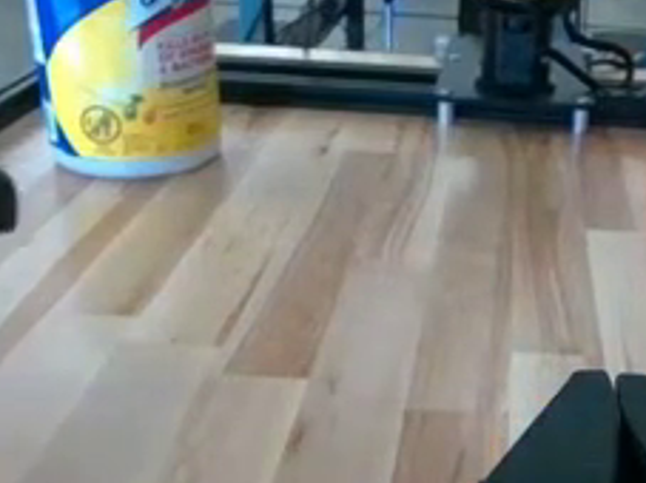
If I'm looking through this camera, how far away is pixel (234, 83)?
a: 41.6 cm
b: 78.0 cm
b
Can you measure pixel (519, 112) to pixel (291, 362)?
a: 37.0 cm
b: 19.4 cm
a
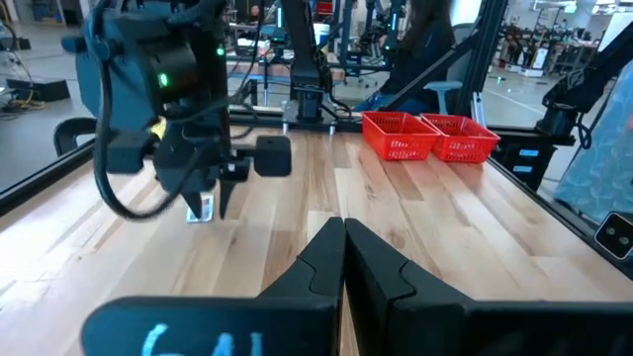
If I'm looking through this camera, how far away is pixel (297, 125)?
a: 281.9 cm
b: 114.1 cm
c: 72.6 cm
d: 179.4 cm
c
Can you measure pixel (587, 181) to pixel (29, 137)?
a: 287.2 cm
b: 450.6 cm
b
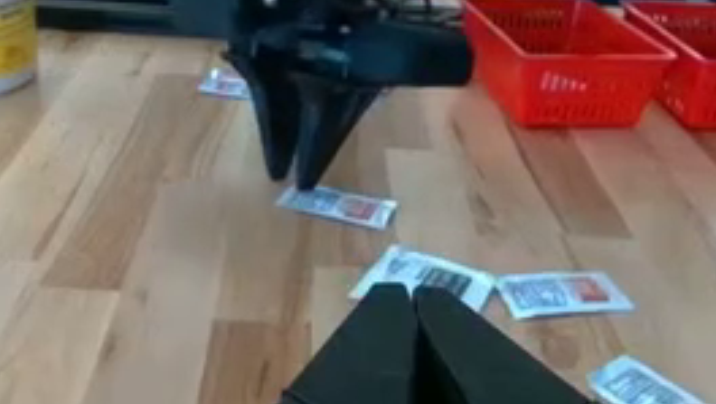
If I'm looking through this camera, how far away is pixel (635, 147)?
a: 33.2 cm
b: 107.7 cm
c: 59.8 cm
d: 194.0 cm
c
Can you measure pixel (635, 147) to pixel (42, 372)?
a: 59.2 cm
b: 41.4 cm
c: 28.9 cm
b
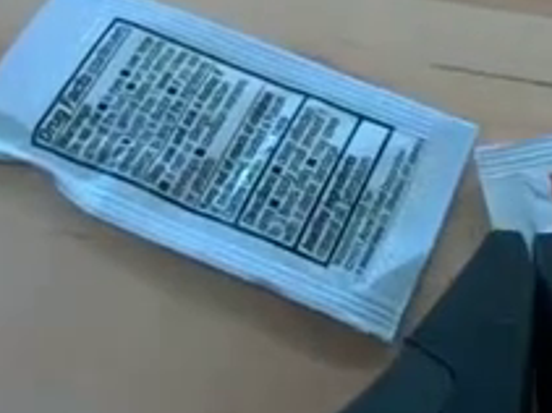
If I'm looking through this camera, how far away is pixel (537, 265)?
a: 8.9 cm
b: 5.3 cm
a
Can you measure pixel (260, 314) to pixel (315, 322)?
0.6 cm
